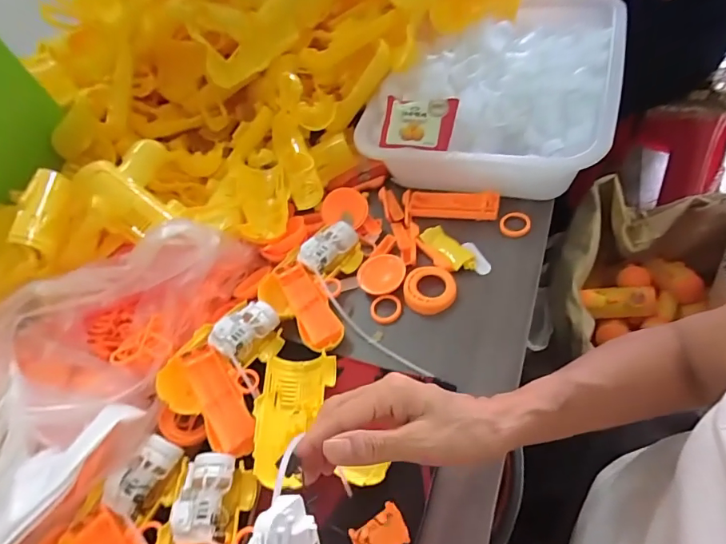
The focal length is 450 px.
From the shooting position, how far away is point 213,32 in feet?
2.119

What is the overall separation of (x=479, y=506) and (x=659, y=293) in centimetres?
72.9

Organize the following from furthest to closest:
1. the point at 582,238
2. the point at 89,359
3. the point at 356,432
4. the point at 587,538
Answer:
the point at 582,238
the point at 89,359
the point at 587,538
the point at 356,432

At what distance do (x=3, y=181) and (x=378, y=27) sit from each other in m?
0.614

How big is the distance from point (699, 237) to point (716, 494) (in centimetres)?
76.9

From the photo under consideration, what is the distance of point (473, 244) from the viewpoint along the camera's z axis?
0.529 m

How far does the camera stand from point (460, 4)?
62.6cm

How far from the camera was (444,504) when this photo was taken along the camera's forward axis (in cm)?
36.9

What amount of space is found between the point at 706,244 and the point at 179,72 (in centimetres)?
97.3

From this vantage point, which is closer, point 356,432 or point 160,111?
point 356,432

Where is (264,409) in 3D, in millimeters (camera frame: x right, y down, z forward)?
(-94, 132, 434)

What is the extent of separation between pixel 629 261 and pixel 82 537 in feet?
3.339

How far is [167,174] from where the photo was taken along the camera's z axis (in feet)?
2.008

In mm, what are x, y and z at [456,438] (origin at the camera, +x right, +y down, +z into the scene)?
(57, 100, 267)

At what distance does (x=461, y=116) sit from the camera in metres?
0.515

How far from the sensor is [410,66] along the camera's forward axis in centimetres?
56.7

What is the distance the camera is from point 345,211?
22.06 inches

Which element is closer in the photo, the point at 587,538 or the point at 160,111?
the point at 587,538

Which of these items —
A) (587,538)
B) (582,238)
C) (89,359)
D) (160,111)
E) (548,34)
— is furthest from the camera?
(582,238)

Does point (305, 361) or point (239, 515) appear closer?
point (239, 515)

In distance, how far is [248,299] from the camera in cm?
53.7

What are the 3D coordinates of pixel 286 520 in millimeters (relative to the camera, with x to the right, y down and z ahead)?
(-36, 119, 216)

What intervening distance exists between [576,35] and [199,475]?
70.8 centimetres
